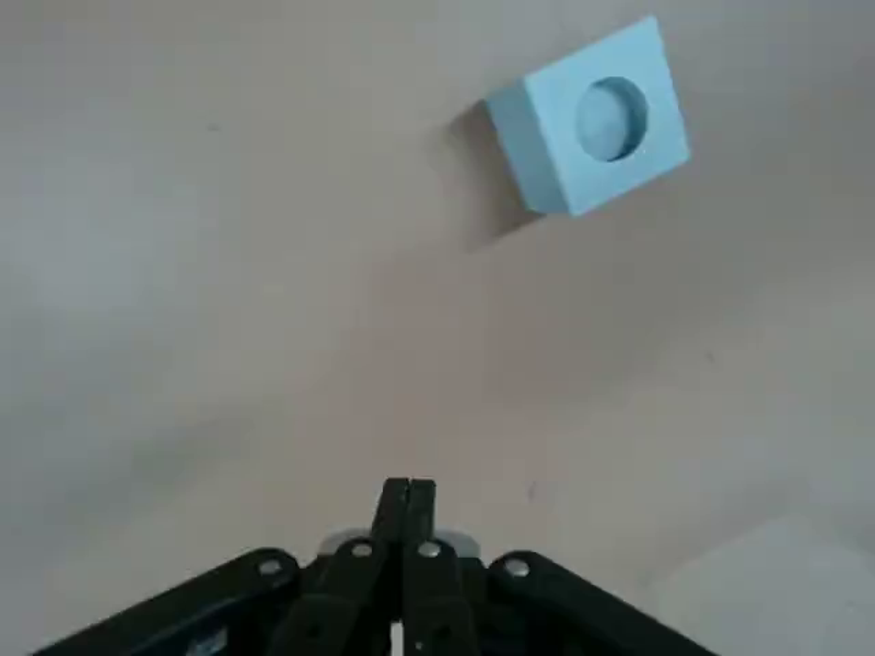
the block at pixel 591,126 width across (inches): 4
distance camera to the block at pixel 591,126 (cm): 34
